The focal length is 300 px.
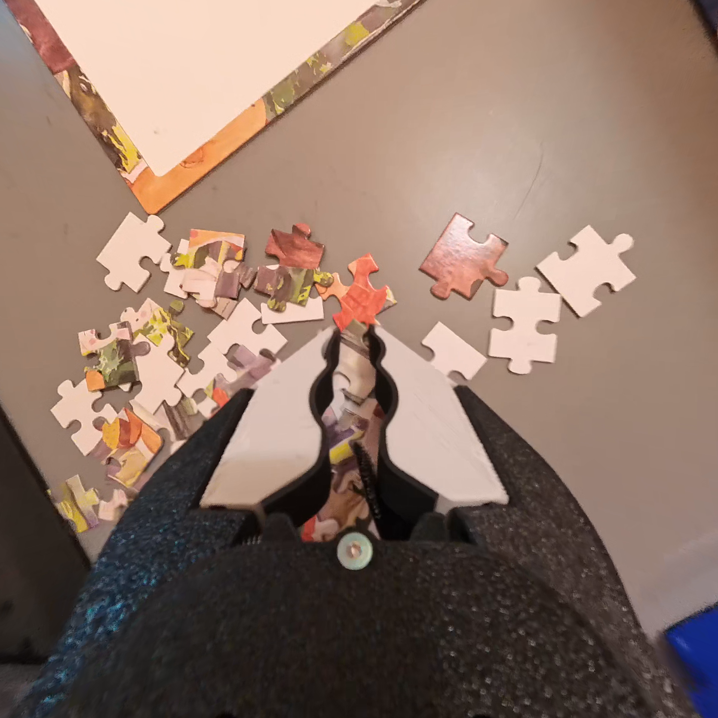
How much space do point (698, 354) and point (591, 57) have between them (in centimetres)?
15.4

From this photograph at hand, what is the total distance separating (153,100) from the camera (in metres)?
0.17

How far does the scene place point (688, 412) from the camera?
145mm

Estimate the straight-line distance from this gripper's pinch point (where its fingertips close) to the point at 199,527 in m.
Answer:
0.11

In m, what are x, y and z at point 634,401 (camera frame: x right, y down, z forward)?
(0.135, 0.021, 0.147)

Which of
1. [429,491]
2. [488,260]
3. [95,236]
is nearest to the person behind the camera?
[429,491]

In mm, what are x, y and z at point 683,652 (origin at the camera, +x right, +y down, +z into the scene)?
(144, 130, 134)

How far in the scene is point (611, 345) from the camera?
0.15m

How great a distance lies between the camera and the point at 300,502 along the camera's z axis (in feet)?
0.23

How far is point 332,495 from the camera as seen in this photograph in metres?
0.16

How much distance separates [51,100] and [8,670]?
1.025ft

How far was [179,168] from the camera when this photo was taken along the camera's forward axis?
16.9 centimetres

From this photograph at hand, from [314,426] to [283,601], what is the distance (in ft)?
0.13

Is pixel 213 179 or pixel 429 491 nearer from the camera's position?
pixel 429 491

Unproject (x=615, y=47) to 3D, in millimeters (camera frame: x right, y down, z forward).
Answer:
(126, -153, 148)

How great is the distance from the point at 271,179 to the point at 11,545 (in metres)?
0.24

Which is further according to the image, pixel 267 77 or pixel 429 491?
pixel 267 77

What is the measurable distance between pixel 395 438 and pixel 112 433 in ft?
0.58

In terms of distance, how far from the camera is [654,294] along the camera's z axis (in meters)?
0.15

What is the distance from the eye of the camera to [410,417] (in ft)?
0.27

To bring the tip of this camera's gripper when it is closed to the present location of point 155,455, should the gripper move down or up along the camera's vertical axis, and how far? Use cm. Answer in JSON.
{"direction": "down", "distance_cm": 7.0}

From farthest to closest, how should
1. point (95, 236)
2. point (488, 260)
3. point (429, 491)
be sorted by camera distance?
point (95, 236) > point (488, 260) > point (429, 491)

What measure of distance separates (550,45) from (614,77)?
0.115 feet

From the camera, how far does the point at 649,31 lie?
5.76 inches

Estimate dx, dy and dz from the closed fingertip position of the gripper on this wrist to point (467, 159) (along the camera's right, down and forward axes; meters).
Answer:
(0.056, -0.087, 0.003)

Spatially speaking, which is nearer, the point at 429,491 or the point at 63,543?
the point at 429,491

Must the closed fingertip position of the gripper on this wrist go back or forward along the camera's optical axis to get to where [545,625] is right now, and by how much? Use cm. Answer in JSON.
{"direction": "back", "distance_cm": 10.9}
